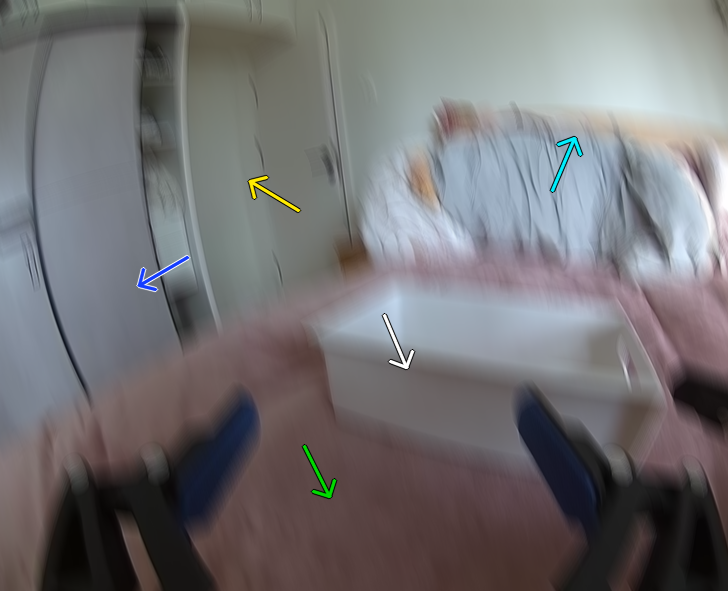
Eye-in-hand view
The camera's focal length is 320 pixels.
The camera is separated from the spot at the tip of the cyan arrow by 0.726 meters.
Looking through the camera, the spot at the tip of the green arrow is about 0.217 meters away.
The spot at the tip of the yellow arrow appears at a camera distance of 2.309 meters.
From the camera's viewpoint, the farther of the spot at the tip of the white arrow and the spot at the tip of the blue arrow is the spot at the tip of the blue arrow.
